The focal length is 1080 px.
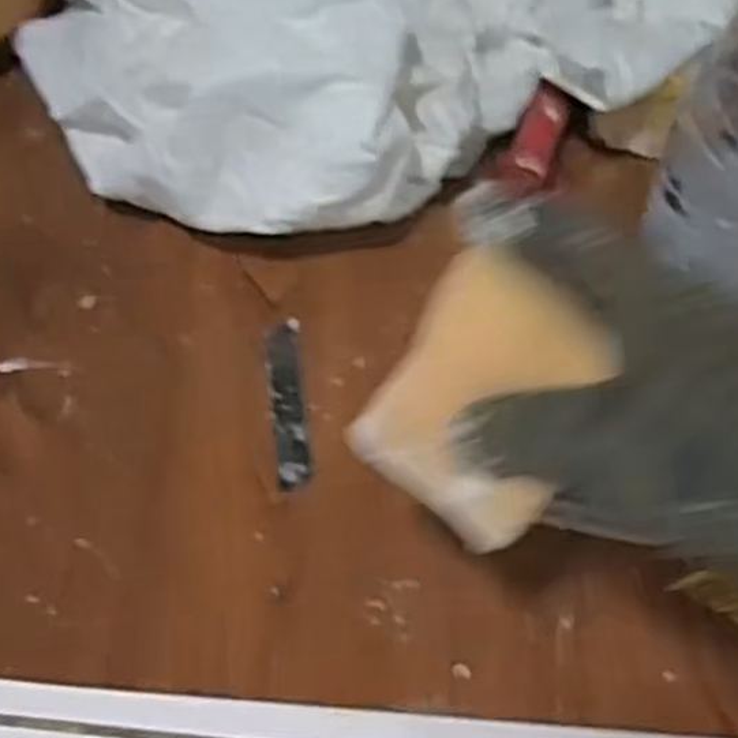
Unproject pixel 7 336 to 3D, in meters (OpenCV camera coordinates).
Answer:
(-0.185, -0.017, 0.538)

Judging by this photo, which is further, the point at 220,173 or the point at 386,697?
the point at 220,173

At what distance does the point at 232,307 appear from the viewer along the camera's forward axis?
1.804ft

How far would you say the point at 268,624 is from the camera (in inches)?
17.39

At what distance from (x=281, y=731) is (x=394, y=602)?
4.25 inches

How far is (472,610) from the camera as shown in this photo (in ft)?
1.482

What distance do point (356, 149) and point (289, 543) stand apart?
19.0 cm

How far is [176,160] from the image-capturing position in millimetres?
534

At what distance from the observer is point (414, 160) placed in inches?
22.36

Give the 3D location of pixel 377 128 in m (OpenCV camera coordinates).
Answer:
(0.003, -0.113, 0.516)

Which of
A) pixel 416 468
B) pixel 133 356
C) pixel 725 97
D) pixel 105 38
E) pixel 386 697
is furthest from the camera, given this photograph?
pixel 105 38

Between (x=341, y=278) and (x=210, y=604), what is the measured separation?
0.659ft

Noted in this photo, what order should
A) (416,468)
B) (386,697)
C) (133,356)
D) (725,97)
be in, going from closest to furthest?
1. (416,468)
2. (386,697)
3. (725,97)
4. (133,356)

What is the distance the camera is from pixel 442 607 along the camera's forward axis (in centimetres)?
45.0

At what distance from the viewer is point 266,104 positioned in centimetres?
51.9

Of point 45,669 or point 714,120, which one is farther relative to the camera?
point 714,120

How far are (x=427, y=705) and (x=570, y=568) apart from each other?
0.301 ft

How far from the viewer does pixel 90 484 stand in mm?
483

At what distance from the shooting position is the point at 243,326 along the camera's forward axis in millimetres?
542

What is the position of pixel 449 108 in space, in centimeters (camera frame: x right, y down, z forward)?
(4.2, -13.9, 58.7)

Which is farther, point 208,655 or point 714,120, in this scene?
point 714,120

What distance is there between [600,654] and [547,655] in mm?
22

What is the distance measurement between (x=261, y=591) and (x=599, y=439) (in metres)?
0.197
